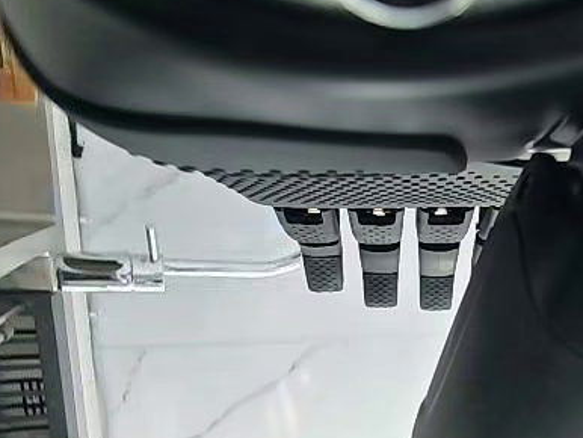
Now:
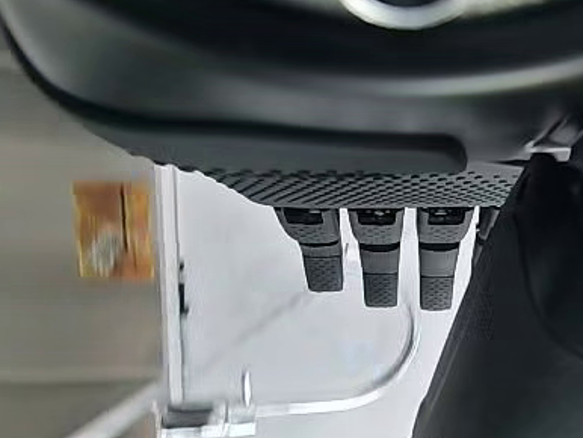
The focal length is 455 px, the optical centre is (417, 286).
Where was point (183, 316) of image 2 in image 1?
[76, 156]
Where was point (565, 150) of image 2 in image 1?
on the gripper
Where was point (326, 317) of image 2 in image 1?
hidden
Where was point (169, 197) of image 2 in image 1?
hidden
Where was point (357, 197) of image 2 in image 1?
on the gripper
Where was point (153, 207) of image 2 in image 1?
hidden
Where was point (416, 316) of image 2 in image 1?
hidden
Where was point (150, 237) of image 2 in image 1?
hidden
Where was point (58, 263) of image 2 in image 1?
out of view
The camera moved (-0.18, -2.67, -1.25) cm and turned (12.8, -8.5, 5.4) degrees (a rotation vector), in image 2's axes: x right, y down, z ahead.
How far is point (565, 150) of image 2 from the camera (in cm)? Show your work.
In image 1: it moves with the camera, so can't triangulate
Estimated depth ≈ 6.4 cm
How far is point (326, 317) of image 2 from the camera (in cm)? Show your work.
In image 1: hidden, so can't triangulate
Estimated depth ≈ 66.4 cm
